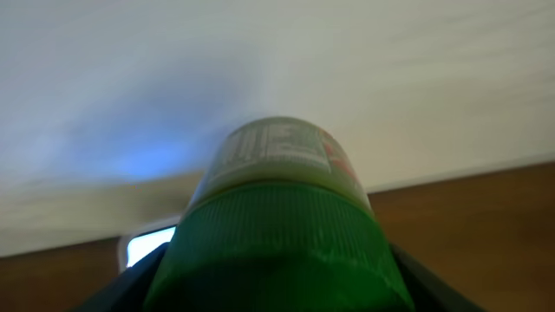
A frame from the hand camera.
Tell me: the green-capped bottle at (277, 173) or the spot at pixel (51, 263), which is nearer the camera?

the green-capped bottle at (277, 173)

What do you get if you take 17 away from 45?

28

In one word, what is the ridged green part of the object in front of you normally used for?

Closing

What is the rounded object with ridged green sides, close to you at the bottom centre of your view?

A lidded container

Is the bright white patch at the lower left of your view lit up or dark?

Lit up

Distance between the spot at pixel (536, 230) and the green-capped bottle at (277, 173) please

31.6 cm

